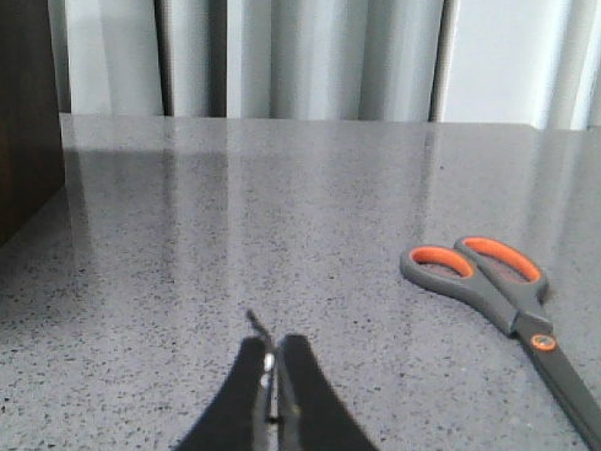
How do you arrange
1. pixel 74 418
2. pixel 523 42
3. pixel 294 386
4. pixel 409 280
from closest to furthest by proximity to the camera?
pixel 294 386, pixel 74 418, pixel 409 280, pixel 523 42

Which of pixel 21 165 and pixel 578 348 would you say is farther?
pixel 21 165

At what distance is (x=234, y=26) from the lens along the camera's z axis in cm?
69.1

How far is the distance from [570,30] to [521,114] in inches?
4.29

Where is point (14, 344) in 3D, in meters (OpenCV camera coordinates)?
(-0.136, 0.056, 0.283)

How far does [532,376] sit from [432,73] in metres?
0.54

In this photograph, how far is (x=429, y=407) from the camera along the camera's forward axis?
258 millimetres

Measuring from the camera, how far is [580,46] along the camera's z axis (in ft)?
2.36

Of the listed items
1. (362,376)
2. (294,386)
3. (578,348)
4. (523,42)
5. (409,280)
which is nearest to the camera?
(294,386)

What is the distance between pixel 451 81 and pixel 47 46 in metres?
0.48

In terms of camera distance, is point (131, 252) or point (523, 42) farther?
point (523, 42)

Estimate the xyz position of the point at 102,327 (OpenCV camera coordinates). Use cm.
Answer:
(-10.0, 5.1, 30.1)

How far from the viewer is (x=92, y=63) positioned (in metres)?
0.70

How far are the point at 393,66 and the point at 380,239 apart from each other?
1.279 feet

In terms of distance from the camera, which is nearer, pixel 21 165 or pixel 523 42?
pixel 21 165

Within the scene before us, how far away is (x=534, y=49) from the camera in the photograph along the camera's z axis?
727 millimetres

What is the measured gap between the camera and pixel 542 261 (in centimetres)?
39.8

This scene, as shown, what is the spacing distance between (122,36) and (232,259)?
424mm

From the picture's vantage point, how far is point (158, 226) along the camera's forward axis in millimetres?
420

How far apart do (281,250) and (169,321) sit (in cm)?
10.6

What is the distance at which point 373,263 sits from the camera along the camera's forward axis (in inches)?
15.06

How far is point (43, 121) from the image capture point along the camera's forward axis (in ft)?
1.42

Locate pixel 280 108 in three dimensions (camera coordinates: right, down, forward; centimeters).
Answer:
(-2.6, -15.0, 76.8)
